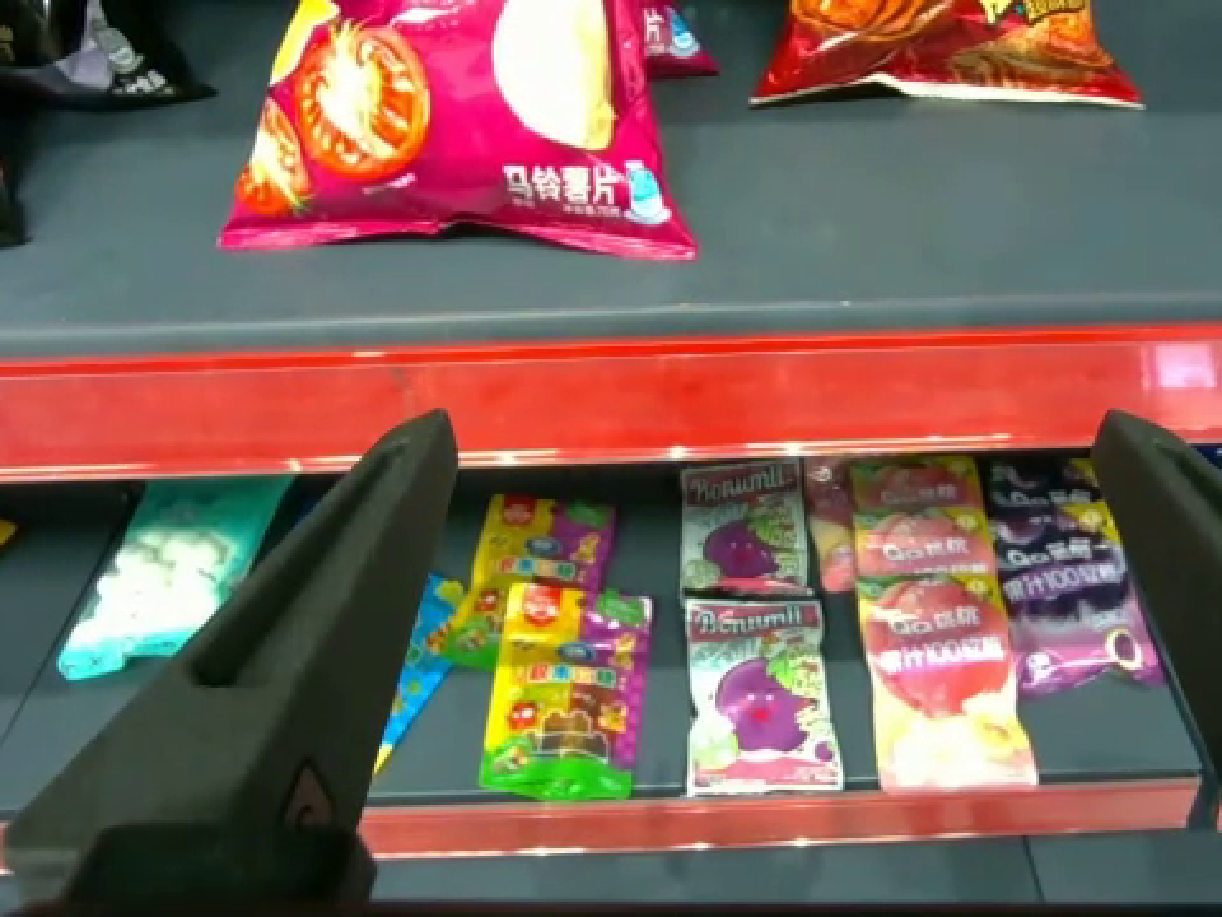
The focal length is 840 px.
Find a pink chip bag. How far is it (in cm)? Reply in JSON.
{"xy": [451, 115], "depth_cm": 26.2}
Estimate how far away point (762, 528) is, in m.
0.713
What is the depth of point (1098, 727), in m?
0.612
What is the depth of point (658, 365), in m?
0.260
